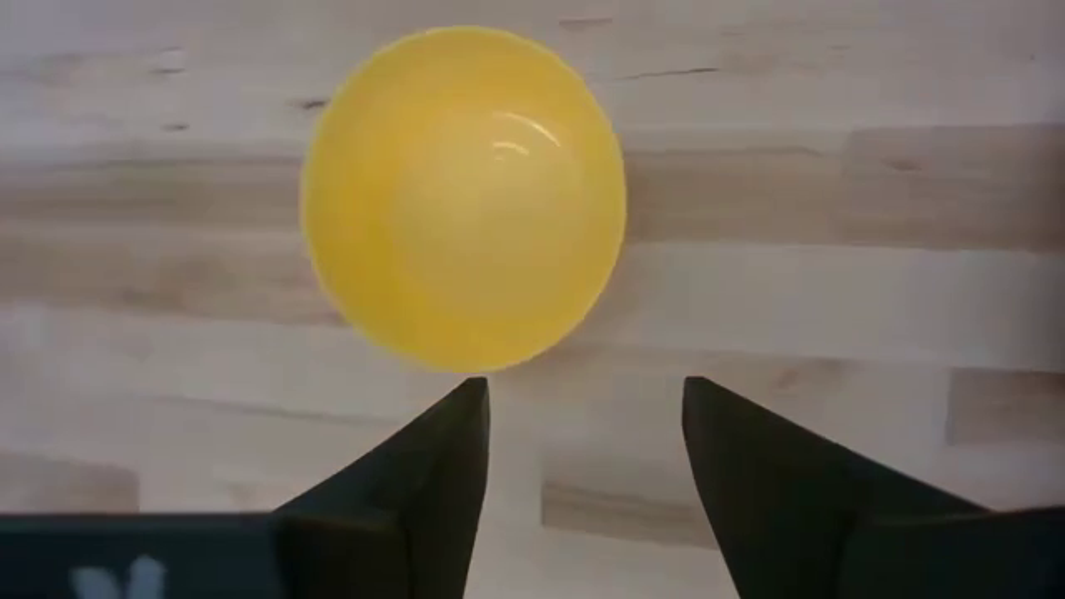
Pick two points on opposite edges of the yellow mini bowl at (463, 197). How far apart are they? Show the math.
Actual size ≈ 12.0 cm
Edge pixels: (303, 200), (626, 200)
Size in the image = 626 − 303 = 323 px
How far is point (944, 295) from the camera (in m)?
0.201
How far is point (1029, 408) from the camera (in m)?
0.199
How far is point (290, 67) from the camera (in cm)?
25.3
